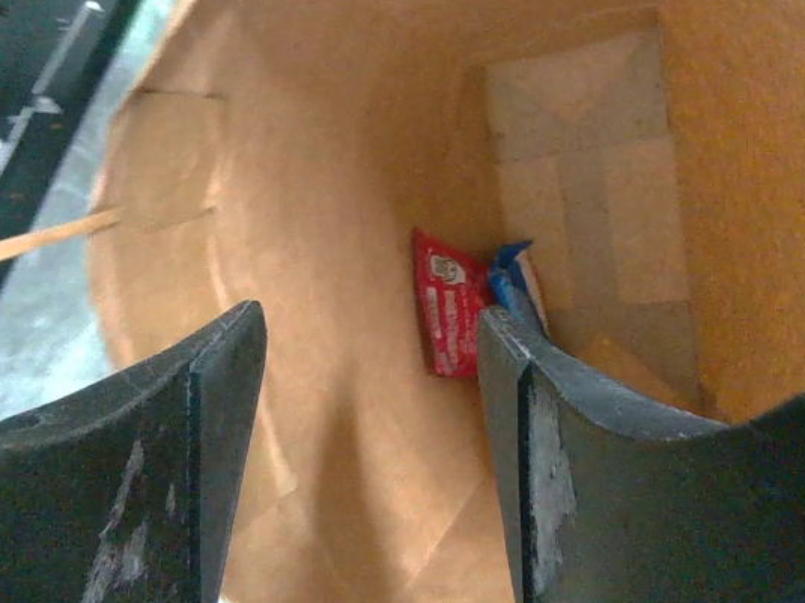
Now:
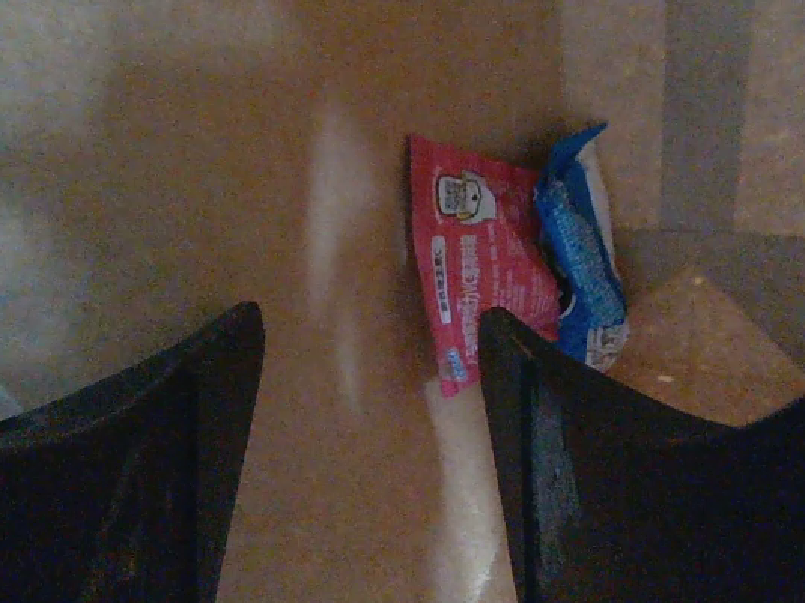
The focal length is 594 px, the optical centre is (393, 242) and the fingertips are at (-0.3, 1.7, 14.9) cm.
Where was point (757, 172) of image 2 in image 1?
[625, 263]
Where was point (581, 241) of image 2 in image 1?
[520, 304]
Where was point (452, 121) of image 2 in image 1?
[438, 227]
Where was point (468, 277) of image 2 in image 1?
[450, 314]
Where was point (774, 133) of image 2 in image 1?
[629, 238]
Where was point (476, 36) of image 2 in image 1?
[449, 184]
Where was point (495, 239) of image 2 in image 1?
[466, 295]
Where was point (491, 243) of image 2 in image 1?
[463, 297]
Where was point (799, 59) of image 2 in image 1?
[634, 196]
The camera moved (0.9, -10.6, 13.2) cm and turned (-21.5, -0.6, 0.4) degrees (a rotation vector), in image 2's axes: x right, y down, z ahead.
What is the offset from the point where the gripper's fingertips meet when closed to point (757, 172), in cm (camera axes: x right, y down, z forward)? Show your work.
Match in image 1: (625, 263)
Lens distortion: small
Without the rotation = (625, 263) rotated by (21.5, 0.6, -0.4) degrees = (646, 30)
Parallax in y = 30 - 172 = -142 px
Pixels from centre = 30 - 242 = -212 px
Depth = (focal length * move down - pixels from centre * move ahead) / parallax = (594 * (-10.6) - (-212) * 13.2) / (-142) = (-6296.4 - (-2798.4)) / (-142) = -3498 / (-142) = 24.6 cm
Right of the camera ≈ 15.3 cm
Down from the camera ≈ -2.9 cm
Offset = (right, down, depth) - fingertips = (15.3, -2.9, 24.6) - (-0.3, 1.7, 14.9) = (15.6, -4.6, 9.7) cm
Between the fingers? no
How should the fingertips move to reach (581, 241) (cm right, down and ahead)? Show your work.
Match in image 1: (520, 304)
Lens distortion: small
Without the rotation = (520, 304) rotated by (21.5, 0.6, -0.4) degrees = (530, 76)
Parallax in y = 76 - 241 = -165 px
Pixels from centre = 76 - 242 = -166 px
Depth = (focal length * move down - pixels from centre * move ahead) / parallax = (594 * (-10.6) - (-166) * 13.2) / (-165) = (-6296.4 - (-2191.2)) / (-165) = -4105.2 / (-165) = 24.9 cm
Right of the camera = (x - centre x) * depth / focal length = (581 - 393) * 24.9 / 594 = 7.9 cm
Down from the camera = (y - centre y) * depth / focal length = (241 - 242) * 24.9 / 594 = 0.0 cm
Offset = (right, down, depth) - fingertips = (7.9, 0.0, 24.9) - (-0.3, 1.7, 14.9) = (8.2, -1.7, 10.0) cm
Between the fingers? no
